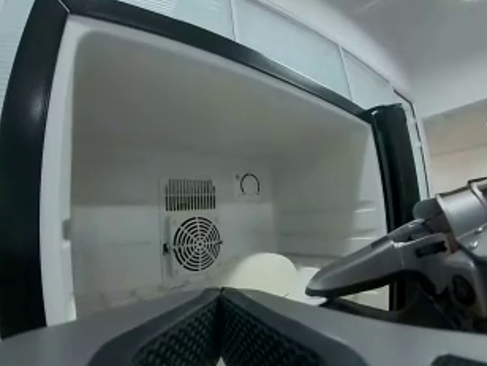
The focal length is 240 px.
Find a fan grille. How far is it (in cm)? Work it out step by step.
Position in the image: (195, 243)
Edges: (178, 262), (215, 225)
Span in pixels = sqrt((215 - 178)**2 + (262 - 225)**2) = 52 px
True span ~ 7.6 cm
Depth = focal length * true span / span in pixels = 240 * 7.6 / 52 = 35.1 cm
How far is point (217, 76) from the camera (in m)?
0.164
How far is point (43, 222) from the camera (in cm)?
8.4
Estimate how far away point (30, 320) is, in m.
0.072
